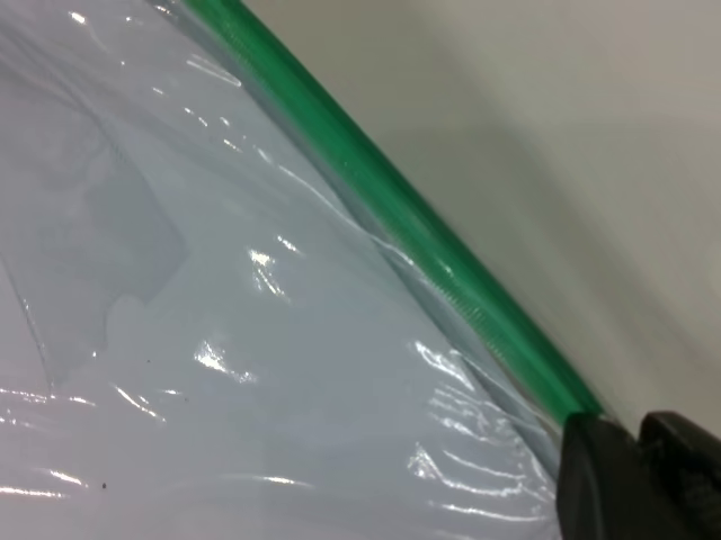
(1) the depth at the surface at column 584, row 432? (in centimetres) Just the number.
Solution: 11.5
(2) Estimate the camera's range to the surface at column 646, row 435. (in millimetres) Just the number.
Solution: 125
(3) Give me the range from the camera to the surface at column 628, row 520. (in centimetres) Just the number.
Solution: 8.8
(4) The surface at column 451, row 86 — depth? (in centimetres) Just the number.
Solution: 16.8
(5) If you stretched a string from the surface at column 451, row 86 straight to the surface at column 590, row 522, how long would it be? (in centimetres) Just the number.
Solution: 11.0
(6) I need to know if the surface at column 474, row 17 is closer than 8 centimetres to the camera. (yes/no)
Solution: No
